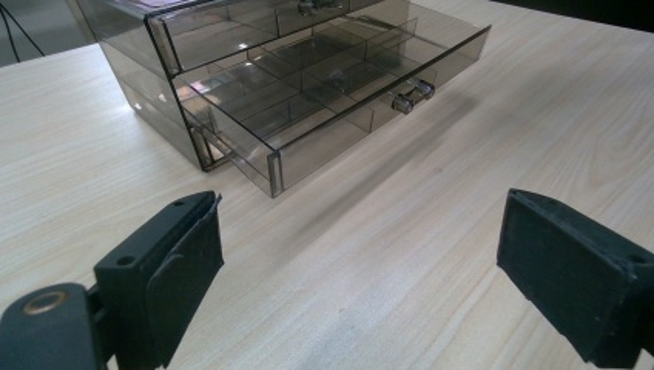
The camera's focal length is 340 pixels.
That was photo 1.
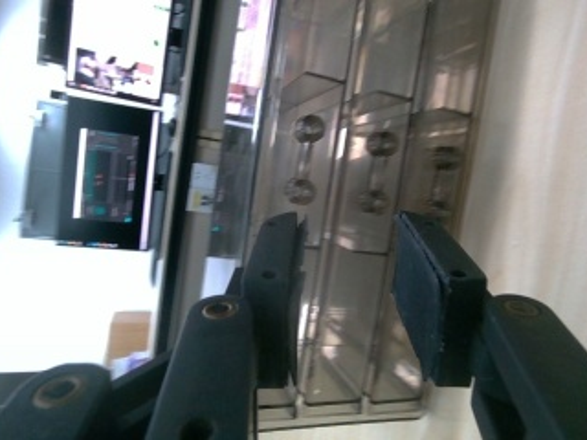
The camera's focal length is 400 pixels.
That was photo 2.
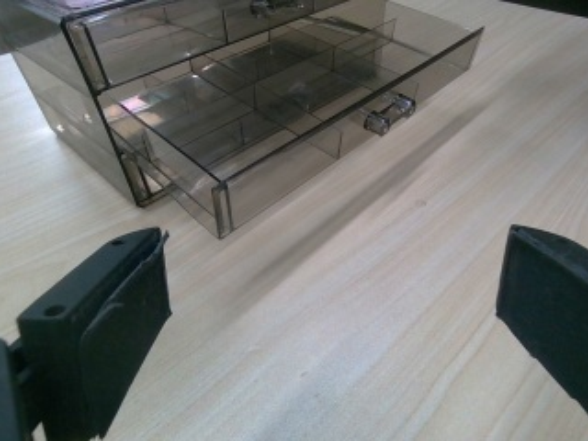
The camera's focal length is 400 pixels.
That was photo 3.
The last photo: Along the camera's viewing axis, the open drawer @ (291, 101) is 28 cm out.
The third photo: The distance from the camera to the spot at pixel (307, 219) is 22 cm.
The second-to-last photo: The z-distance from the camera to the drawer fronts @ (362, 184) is 17 cm.
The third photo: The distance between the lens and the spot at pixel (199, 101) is 23 cm.
